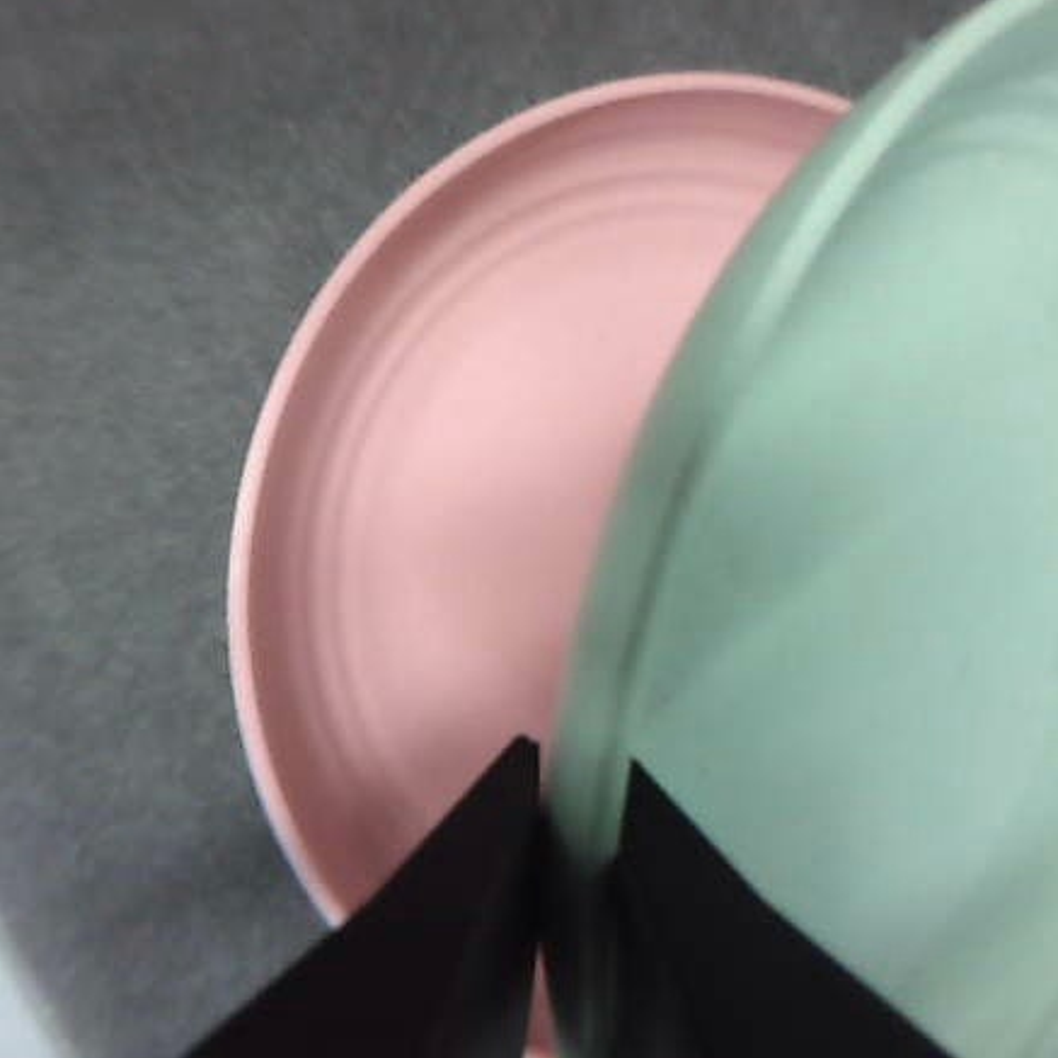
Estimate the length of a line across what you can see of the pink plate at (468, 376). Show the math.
True size ≈ 15.1 cm
Opposite edges: (278, 836), (635, 81)
Size in the image = √((635 − 278)² + (836 − 81)²) = 835 px
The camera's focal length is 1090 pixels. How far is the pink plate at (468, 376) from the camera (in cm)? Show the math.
Depth = focal length × true size ÷ size in the image = 1090 × 15.1 ÷ 835 = 19.7 cm
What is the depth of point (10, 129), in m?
0.206
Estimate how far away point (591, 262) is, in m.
0.221
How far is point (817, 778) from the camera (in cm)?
13.1
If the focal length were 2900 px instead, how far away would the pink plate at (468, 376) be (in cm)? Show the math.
Depth = focal length × true size ÷ size in the image = 2900 × 15.1 ÷ 835 = 52.4 cm
